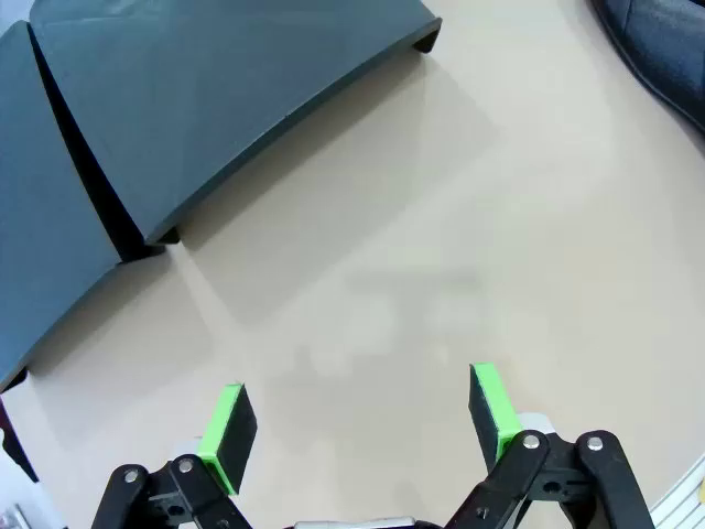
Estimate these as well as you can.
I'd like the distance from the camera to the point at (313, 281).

255 mm

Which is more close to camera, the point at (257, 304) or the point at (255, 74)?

The point at (255, 74)

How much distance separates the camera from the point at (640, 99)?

230 mm

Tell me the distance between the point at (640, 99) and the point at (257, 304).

322 mm

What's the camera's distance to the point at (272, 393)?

252 mm

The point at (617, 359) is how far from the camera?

220 mm

